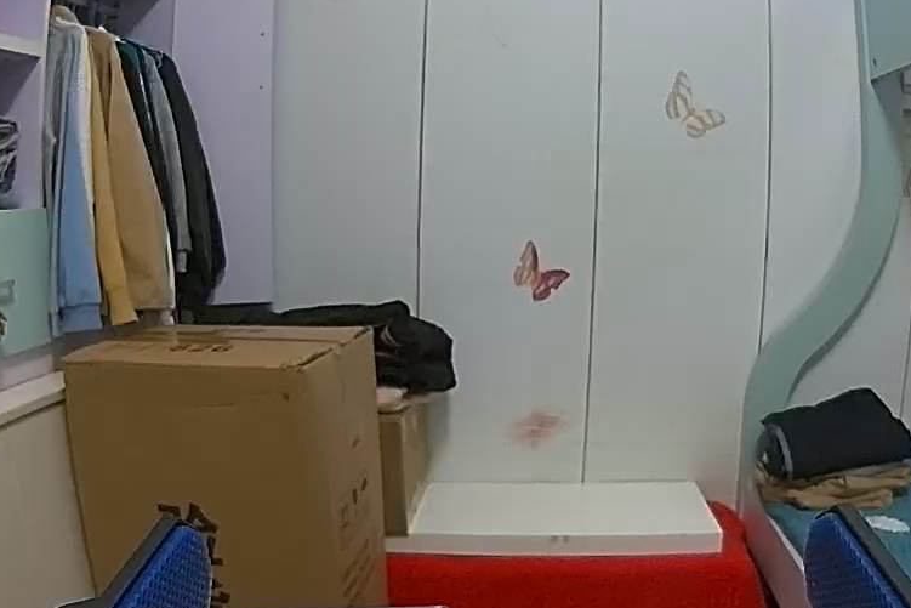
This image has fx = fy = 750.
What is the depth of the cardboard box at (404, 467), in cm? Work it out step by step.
Actual span ≈ 27.1 cm
Edge pixels: (404, 402), (404, 534)
Span in the image = 534 − 402 = 132 px
Distance from the camera = focal length × actual span ÷ span in the image = 750 × 27.1 ÷ 132 = 154.0 cm
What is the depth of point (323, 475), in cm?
104.5
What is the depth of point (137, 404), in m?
1.032
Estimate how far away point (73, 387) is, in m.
1.044
